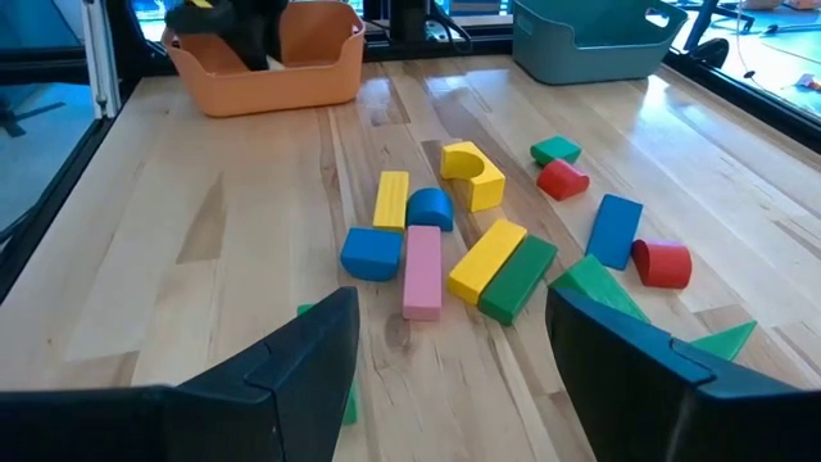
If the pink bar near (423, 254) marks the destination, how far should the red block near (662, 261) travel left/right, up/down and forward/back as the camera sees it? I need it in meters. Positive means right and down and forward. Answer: (-0.167, -0.005, 0.003)
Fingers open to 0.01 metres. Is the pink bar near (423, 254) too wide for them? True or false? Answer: true
